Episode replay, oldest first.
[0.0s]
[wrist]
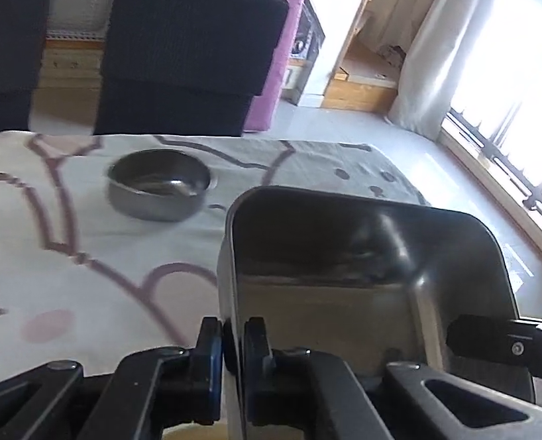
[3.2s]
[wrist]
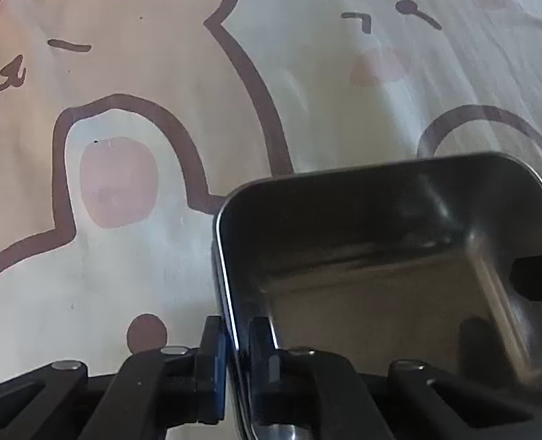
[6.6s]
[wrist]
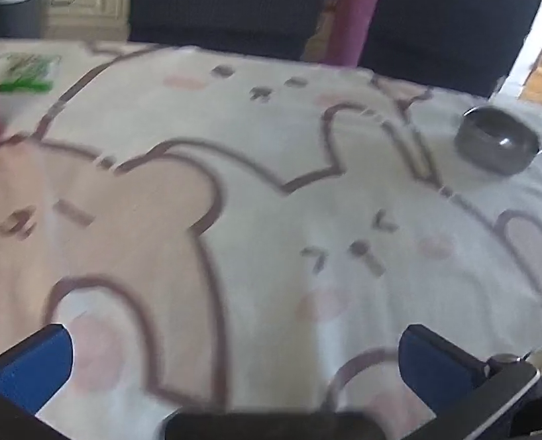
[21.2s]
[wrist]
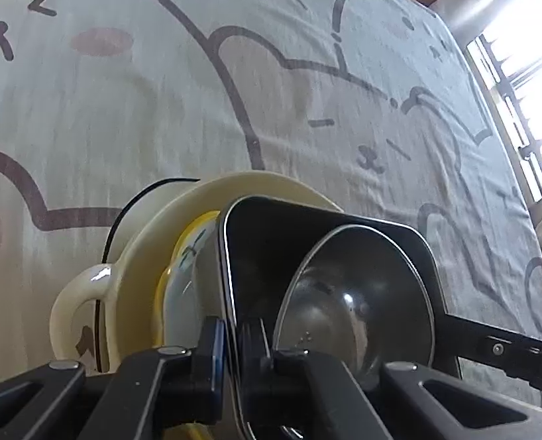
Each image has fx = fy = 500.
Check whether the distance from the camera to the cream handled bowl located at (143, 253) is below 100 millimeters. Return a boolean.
False
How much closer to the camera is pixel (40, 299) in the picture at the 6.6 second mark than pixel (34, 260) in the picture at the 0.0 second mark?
107 millimeters
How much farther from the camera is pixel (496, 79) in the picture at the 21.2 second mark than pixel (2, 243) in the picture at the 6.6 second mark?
2314 millimeters
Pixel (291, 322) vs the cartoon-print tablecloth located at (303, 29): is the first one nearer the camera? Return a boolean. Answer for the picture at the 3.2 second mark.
True
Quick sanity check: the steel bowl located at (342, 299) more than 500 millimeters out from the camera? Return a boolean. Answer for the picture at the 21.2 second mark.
False
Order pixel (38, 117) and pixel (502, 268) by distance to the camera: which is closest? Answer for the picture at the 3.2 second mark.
Pixel (502, 268)
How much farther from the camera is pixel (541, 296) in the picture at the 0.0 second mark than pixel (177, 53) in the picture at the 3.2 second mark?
1797 millimeters
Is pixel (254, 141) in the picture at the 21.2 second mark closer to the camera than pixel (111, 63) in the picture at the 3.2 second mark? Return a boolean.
False
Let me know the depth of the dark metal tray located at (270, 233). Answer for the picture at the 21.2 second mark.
Roughly 195 millimeters
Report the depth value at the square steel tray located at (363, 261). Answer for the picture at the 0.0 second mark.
Roughly 219 millimeters
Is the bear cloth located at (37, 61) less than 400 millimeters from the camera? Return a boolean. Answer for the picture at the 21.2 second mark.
True
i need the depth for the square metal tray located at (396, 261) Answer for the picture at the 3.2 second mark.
Roughly 212 millimeters
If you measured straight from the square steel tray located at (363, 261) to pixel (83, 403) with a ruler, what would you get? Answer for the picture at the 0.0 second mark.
Roughly 156 millimeters
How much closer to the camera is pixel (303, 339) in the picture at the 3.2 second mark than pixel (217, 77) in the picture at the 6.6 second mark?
351 millimeters
